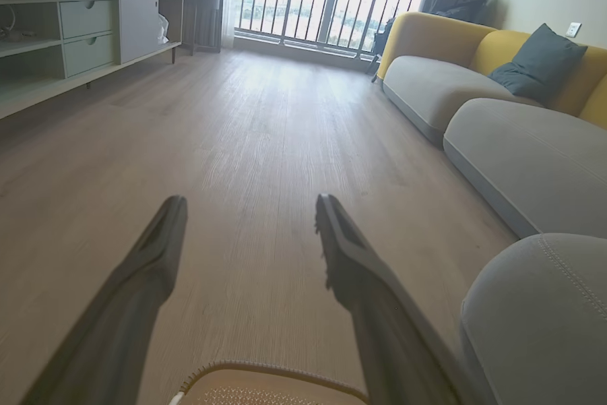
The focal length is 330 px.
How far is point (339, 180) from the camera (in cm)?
132.3
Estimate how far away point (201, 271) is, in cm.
81.6
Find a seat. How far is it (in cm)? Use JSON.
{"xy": [580, 329], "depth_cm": 41.5}
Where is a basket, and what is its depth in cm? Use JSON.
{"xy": [263, 390], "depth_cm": 47.2}
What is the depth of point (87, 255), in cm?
81.7
